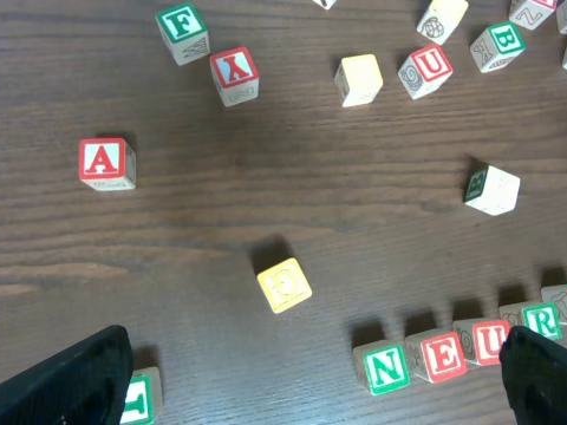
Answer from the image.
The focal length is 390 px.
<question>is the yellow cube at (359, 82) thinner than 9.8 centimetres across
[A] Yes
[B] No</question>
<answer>A</answer>
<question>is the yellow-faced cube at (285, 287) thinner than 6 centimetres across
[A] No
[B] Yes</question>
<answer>B</answer>
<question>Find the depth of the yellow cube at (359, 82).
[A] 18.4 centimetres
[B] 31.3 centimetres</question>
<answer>B</answer>
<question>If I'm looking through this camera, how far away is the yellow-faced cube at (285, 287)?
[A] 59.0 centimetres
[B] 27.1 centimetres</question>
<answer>B</answer>
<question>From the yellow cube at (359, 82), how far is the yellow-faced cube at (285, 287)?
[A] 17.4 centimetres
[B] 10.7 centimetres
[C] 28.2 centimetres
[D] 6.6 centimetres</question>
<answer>A</answer>
